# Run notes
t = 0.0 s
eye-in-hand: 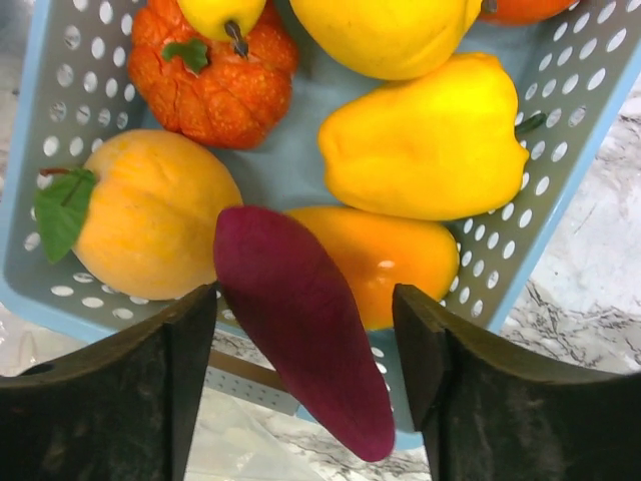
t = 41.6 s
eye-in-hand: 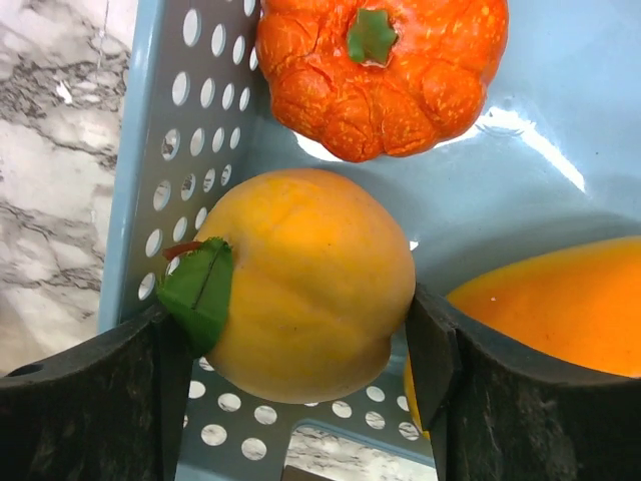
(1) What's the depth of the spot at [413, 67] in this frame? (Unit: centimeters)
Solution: Looks like 10.9 cm.
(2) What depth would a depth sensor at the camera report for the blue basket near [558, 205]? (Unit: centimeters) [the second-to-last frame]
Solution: The camera is 15.1 cm from the blue basket near [558, 205].
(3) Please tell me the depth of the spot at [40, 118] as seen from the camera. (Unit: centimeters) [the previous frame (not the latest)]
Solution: The spot at [40, 118] sits about 15.6 cm away.
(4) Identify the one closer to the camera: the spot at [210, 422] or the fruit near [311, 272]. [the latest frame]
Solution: Should be the fruit near [311, 272].
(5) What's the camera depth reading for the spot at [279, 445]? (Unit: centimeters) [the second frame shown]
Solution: Somewhere near 13.8 cm.
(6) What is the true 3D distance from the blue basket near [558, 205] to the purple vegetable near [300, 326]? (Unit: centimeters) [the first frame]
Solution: Close to 10.9 cm.
